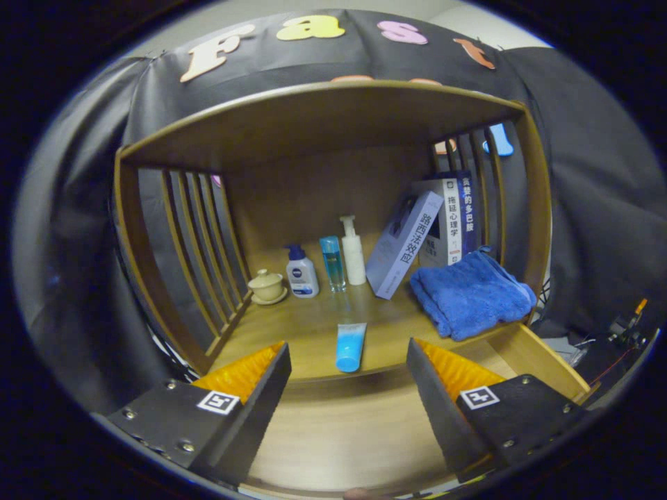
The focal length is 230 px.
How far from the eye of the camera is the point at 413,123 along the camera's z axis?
0.998 ft

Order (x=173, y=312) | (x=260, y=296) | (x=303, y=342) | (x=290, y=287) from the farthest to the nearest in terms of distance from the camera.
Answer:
(x=290, y=287) > (x=260, y=296) > (x=303, y=342) > (x=173, y=312)

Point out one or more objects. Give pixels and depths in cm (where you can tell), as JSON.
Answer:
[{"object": "blue cap", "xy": [297, 252], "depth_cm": 47.4}, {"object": "pulled-out drawer", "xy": [344, 430]}, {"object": "blue tube", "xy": [350, 346], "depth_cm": 26.6}, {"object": "desk", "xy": [310, 326], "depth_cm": 37.5}, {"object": "saucer", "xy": [271, 299], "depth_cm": 47.8}, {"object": "folded blue towel", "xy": [471, 293], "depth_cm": 28.1}]

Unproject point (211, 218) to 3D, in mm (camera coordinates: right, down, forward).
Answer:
(-254, -77, 422)

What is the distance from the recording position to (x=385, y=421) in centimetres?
24.1

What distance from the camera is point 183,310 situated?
536mm

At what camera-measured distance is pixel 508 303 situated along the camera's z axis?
9.32 inches

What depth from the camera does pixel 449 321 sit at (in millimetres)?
258

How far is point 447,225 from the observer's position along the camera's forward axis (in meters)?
0.382

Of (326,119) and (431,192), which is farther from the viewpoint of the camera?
(431,192)

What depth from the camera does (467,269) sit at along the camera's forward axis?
1.146 feet

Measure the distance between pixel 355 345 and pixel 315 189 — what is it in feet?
1.294

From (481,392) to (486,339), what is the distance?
0.266m

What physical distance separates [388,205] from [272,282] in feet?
1.102

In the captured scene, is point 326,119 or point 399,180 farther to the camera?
point 399,180

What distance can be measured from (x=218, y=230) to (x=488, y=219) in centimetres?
53.0

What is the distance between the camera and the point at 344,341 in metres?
0.282

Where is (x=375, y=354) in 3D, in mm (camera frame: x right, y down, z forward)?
(55, 162, 274)
